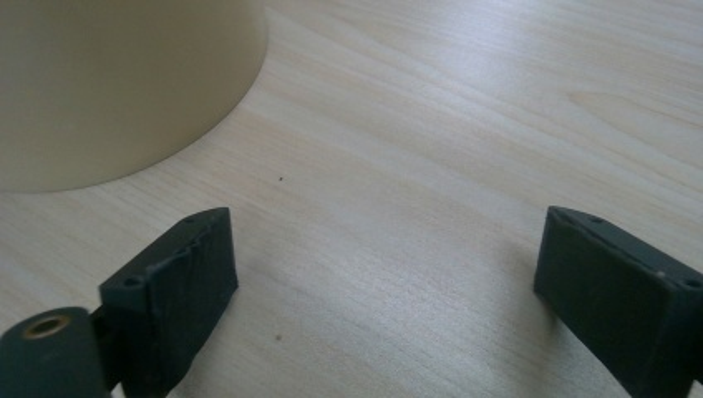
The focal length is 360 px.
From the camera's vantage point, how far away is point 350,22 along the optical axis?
6.29 inches

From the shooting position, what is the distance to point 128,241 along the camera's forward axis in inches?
4.43

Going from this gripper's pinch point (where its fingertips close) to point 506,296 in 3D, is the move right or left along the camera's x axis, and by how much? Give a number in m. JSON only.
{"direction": "right", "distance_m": 0.036}

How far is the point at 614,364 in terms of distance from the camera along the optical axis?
6.6 centimetres

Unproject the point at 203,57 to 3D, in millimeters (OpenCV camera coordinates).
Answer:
(-47, -45, 114)

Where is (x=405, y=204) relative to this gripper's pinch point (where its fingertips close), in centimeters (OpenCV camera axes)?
(0.9, -0.5, 0.5)

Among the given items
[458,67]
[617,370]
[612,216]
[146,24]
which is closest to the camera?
[617,370]

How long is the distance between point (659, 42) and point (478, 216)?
121 millimetres

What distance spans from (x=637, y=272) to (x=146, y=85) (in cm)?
12.5

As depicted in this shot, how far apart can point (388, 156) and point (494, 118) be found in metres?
0.044

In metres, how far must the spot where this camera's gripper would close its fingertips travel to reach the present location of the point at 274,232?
0.033

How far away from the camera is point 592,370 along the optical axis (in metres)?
0.094

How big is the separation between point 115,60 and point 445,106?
107 mm

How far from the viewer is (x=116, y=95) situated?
0.332 ft

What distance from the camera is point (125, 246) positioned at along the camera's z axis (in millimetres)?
112

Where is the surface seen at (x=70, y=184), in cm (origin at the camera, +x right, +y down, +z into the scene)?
(-9.3, -0.5, 11.9)

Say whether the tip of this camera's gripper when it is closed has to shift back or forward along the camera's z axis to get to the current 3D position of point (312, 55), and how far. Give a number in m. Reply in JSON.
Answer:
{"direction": "forward", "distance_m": 0.038}

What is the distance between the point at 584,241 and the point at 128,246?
0.123 m

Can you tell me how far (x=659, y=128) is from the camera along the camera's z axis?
13.1 centimetres

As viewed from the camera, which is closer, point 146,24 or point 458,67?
point 146,24

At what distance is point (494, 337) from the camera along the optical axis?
0.323ft

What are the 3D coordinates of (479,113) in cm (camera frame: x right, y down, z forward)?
(4.8, -3.2, 13.5)

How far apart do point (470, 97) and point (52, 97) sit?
13.2 centimetres

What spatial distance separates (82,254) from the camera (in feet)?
0.362

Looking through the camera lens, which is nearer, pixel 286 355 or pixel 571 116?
pixel 286 355

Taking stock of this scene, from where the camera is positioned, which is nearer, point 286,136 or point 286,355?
point 286,355

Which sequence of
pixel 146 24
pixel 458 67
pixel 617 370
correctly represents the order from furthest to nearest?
pixel 458 67
pixel 146 24
pixel 617 370
